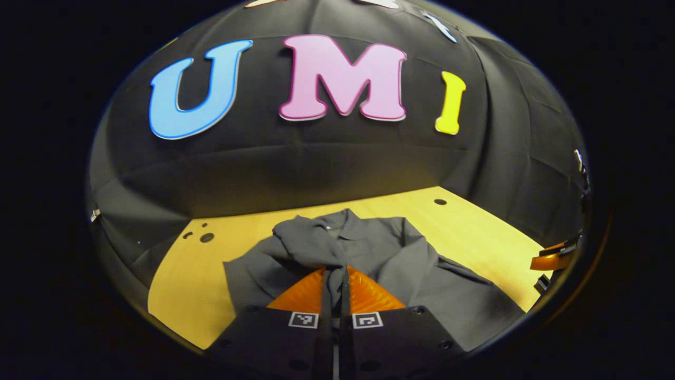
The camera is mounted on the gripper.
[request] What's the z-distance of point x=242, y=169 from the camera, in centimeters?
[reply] I'd estimate 39.4 centimeters.
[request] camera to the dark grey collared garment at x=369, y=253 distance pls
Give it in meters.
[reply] It's 0.349 meters away.
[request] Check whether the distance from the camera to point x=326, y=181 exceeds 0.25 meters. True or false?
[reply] true
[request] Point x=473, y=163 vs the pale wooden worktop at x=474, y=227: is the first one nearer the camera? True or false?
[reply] false
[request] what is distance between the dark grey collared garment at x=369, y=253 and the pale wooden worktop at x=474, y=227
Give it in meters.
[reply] The distance is about 0.376 meters.
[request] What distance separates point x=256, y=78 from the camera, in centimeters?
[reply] About 27.1 centimeters.
